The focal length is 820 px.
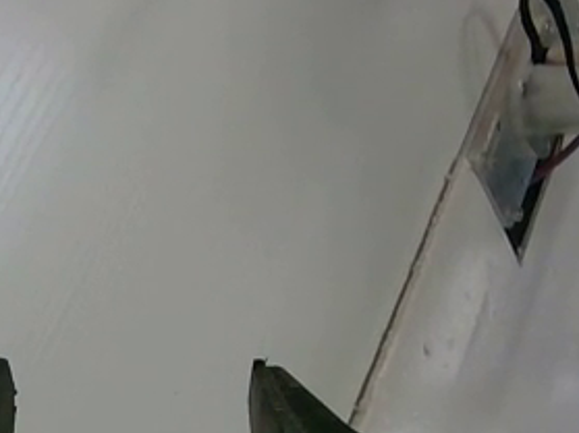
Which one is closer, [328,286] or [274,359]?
[274,359]

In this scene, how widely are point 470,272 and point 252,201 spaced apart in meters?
0.24

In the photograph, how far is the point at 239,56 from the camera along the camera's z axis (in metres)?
0.37

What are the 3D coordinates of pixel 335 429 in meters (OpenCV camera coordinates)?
(0.006, 0.028, 0.108)

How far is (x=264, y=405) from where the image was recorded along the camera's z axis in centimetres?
13.1

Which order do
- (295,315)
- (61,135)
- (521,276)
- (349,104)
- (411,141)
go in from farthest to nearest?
1. (521,276)
2. (411,141)
3. (349,104)
4. (295,315)
5. (61,135)

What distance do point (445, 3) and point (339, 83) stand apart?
128 millimetres

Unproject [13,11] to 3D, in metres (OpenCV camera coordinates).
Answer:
(-0.094, -0.070, 0.273)

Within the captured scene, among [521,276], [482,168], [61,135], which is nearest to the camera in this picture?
[61,135]

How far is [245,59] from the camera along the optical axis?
1.228 feet

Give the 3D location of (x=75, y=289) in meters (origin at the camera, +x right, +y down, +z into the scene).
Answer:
(-0.081, 0.027, 0.300)

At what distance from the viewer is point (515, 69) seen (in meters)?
0.60

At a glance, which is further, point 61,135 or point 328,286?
point 328,286

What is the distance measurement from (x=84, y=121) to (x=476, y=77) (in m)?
0.34

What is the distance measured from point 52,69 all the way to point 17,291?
3.17 inches

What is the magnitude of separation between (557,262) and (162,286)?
452mm

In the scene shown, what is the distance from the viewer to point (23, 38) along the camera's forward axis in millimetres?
277

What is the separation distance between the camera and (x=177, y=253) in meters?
0.34

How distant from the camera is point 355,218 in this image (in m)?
0.46

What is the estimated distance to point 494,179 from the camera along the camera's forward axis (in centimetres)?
58.5

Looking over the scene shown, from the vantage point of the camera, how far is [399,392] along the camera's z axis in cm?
50.2

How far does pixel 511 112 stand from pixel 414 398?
8.36 inches

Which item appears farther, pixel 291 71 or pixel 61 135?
pixel 291 71
